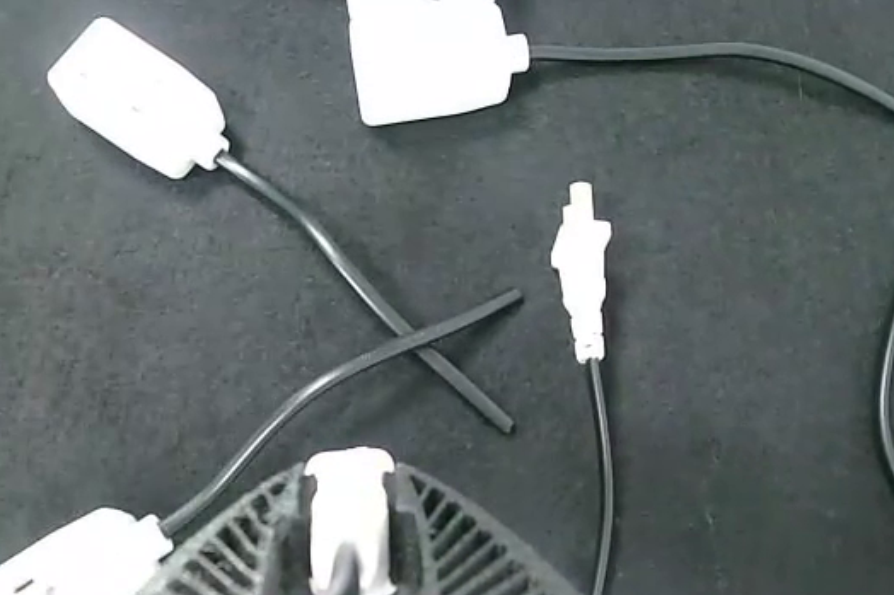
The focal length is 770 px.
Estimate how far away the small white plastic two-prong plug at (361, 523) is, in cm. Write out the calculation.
True span ≈ 1.2 cm
Opposite edges: (312, 524), (388, 523)
Span in the image = √((388 - 312)² + (524 - 523)²) = 76 px
Distance = focal length · true span / span in the image = 770 · 1.2 / 76 = 12.2 cm
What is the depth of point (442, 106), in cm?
25.2
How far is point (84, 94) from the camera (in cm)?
24.6
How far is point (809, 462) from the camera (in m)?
0.22
